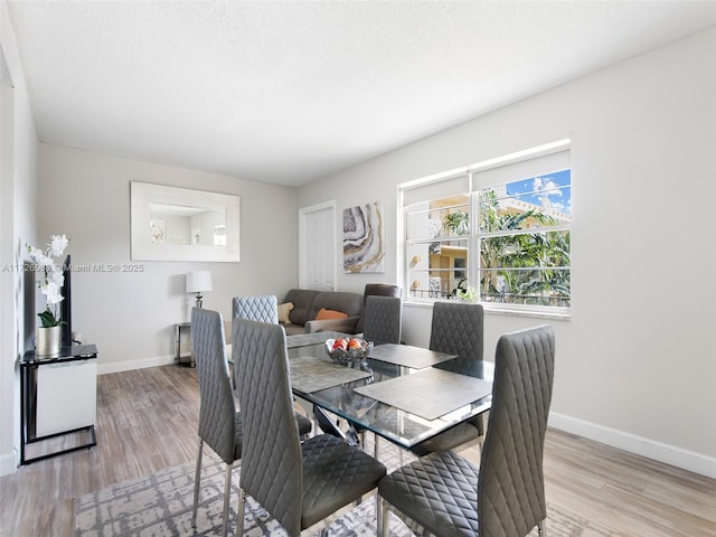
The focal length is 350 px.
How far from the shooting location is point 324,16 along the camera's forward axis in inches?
75.9

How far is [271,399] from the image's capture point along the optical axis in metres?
1.12

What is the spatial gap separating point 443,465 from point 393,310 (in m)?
1.43

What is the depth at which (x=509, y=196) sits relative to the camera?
3133 millimetres

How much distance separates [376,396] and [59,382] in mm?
2451

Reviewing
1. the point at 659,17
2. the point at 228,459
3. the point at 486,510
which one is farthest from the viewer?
the point at 659,17

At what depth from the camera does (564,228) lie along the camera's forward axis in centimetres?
274

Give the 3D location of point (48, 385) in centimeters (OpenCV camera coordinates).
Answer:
(-215, 81, 241)

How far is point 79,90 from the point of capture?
2719mm

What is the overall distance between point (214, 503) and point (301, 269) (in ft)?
13.8

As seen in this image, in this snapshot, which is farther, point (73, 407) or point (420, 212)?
point (420, 212)

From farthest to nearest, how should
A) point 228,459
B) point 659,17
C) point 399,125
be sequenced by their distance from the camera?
point 399,125 > point 659,17 > point 228,459

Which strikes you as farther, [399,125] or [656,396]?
[399,125]

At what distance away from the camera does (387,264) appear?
13.7ft

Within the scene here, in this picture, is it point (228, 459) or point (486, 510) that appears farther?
point (228, 459)

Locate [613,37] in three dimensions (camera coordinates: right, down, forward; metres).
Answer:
(1.55, -1.40, 2.11)

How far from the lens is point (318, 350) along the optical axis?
219 centimetres

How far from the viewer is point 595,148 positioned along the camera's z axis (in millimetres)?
2484

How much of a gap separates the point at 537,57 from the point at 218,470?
3.32m

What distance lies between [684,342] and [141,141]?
4.98 meters

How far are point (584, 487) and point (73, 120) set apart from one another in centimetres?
491

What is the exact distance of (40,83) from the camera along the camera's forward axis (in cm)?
262

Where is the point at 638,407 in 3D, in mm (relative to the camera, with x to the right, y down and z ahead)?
(1845, 917, 2287)
